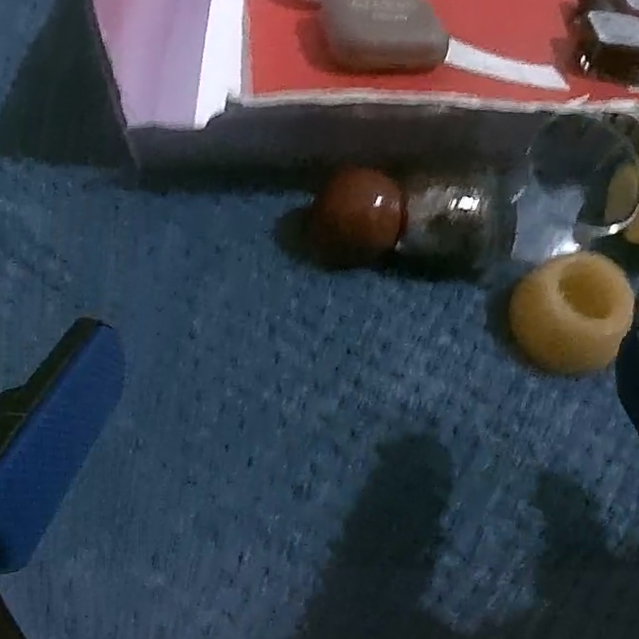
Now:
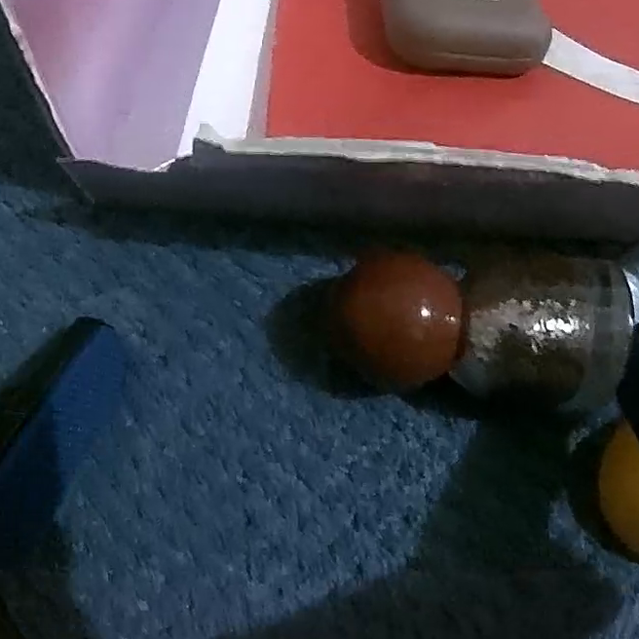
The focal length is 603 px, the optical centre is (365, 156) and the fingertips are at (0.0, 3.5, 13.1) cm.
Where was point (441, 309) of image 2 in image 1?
[388, 201]
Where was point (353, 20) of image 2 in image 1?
[304, 45]
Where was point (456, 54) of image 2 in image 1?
[381, 58]
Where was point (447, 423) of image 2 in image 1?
[404, 283]
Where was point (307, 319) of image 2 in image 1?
[299, 225]
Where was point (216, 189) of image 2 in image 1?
[232, 145]
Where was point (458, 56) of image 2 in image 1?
[383, 59]
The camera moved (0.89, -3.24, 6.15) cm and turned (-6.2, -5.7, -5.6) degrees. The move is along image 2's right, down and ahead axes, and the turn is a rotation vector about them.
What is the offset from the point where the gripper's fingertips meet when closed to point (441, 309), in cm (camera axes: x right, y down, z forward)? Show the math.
In image 1: (388, 201)
Lens distortion: small
Without the rotation = (388, 201) rotated by (6.2, 5.7, 5.6) degrees = (447, 141)
Shift in y = 141 - 309 = -168 px
Pixels from centre = 141 - 156 = -15 px
Depth = (focal length * move down - pixels from centre * move ahead) / shift = (603 * (-3.24) - (-15) * 6.15) / (-168) = (-1953.72 - (-92.25)) / (-168) = -1861.47 / (-168) = 11.1 cm
Right of the camera = (x - centre x) * depth / focal length = (441 - 365) * 11.1 / 603 = 1.4 cm
Down from the camera = (y - centre y) * depth / focal length = (309 - 156) * 11.1 / 603 = 2.8 cm
From the fingertips = (right, down, depth) - fingertips = (1.4, 2.8, 11.1) - (0.0, 3.5, 13.1) = (1.4, -0.7, -2.0) cm
Is that point where the fingertips would close? maybe
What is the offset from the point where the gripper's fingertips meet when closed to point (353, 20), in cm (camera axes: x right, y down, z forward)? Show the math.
In image 1: (304, 45)
Lens distortion: small
Without the rotation = (304, 45) rotated by (6.2, 5.7, 5.6) degrees = (378, -26)
Shift in y = -26 - 20 = -46 px
Pixels from centre = -26 - 156 = -182 px
Depth = (focal length * move down - pixels from centre * move ahead) / shift = (603 * (-3.24) - (-182) * 6.15) / (-46) = (-1953.72 - (-1119.3)) / (-46) = -834.42 / (-46) = 18.1 cm
Right of the camera = (x - centre x) * depth / focal length = (353 - 365) * 18.1 / 603 = -0.4 cm
Down from the camera = (y - centre y) * depth / focal length = (20 - 156) * 18.1 / 603 = -4.1 cm
From the fingertips = (right, down, depth) - fingertips = (-0.4, -4.1, 18.1) - (0.0, 3.5, 13.1) = (-0.4, -7.6, 5.0) cm
Is that point where the fingertips would close? no
